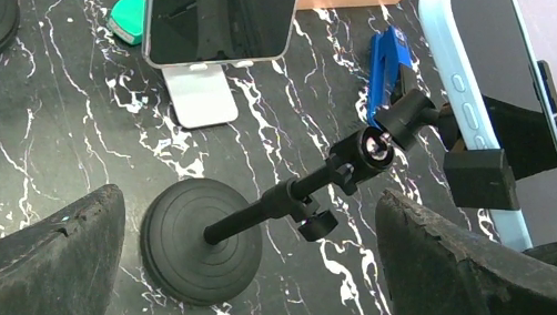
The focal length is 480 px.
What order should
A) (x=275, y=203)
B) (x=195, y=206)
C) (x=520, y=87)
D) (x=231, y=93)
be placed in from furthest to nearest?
1. (x=231, y=93)
2. (x=195, y=206)
3. (x=275, y=203)
4. (x=520, y=87)

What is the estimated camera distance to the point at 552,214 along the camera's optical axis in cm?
22.8

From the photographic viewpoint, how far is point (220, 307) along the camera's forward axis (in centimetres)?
42.0

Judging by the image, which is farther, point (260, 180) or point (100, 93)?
point (260, 180)

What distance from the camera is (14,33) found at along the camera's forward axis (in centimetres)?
40.5

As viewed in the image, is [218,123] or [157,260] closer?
[157,260]

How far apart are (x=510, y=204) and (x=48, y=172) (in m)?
0.340

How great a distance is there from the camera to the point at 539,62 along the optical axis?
0.774 ft

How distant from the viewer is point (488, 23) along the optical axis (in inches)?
7.63

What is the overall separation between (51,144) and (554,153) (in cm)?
35.9

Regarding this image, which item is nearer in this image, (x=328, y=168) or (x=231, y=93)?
(x=328, y=168)

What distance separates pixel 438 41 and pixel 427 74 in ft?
1.828

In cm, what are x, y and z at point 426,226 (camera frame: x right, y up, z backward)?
(3.3, -1.5, -10.9)

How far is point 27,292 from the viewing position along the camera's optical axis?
8.5cm

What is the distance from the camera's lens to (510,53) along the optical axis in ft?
0.685

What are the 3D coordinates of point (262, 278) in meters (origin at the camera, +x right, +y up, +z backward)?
(-0.015, -0.113, -0.450)

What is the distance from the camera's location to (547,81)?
239 millimetres

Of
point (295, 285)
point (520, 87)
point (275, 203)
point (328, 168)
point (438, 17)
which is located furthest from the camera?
point (295, 285)

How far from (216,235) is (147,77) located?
17.5 centimetres

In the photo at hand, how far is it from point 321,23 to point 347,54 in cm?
5.3

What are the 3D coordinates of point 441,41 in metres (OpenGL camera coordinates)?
(0.058, 0.041, -0.172)

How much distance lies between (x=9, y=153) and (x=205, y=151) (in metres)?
0.172

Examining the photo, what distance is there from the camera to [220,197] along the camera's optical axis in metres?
0.441
